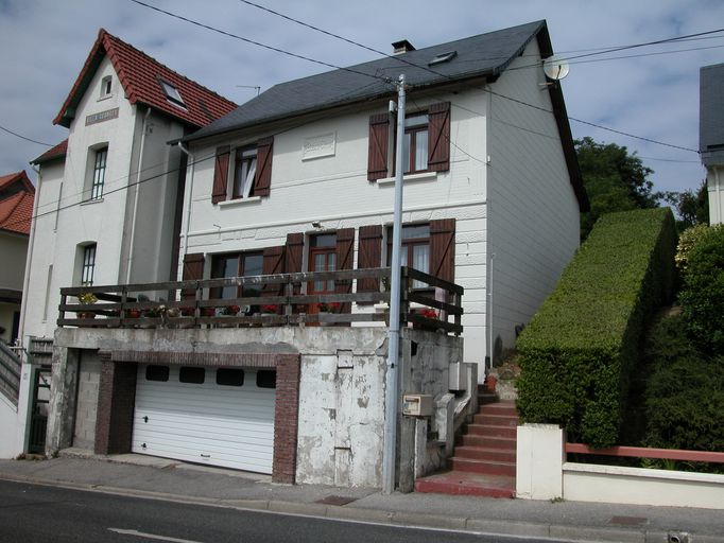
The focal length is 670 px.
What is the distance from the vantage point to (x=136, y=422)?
14867mm

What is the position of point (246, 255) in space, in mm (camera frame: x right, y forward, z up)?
(-3096, 18062, 442)

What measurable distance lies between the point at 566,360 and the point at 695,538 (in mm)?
2935

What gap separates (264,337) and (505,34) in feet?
36.9

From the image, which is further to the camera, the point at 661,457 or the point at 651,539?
the point at 661,457

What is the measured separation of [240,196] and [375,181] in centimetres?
451

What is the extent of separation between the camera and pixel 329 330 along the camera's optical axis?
1151 centimetres

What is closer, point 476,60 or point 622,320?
point 622,320

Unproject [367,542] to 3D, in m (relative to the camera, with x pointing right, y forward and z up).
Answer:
(0.06, 7.23, -2.92)

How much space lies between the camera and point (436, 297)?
12766 mm

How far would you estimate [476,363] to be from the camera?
13.1 meters

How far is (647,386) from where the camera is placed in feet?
34.7

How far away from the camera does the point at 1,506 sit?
9531 mm

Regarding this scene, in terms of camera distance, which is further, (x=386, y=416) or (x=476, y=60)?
(x=476, y=60)

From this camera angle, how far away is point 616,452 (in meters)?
9.14

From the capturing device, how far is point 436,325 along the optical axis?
11.9 metres

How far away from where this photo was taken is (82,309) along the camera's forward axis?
15.4 metres

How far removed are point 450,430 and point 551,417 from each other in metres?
2.22

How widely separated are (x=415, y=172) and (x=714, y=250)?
6606mm

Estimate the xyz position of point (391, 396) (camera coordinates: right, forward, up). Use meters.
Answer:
(0.45, 10.36, -1.92)

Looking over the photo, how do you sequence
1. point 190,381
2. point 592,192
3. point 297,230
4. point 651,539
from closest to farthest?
point 651,539 < point 190,381 < point 297,230 < point 592,192

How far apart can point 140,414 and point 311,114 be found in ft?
27.0

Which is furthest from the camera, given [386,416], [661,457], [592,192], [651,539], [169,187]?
[592,192]
